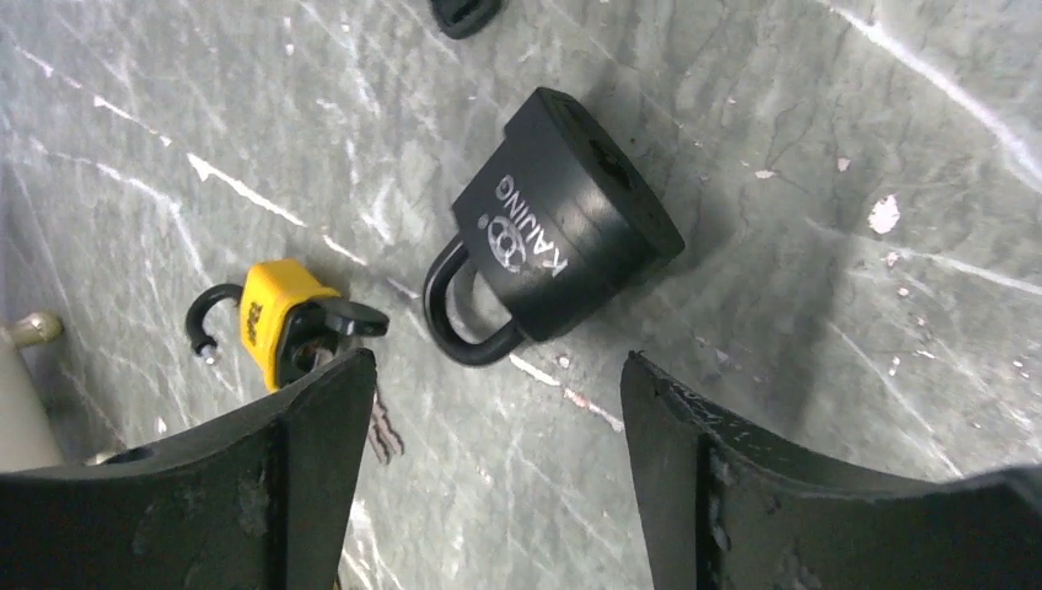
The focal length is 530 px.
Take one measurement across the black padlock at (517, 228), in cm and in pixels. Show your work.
Real size ≈ 5.3 cm
Edge pixels: (478, 172), (581, 320)
Apparent size = √((581 - 478)² + (320 - 172)²) = 180 px
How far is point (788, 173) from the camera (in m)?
0.133
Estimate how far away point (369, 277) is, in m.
0.219
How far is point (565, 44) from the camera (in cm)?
16.0
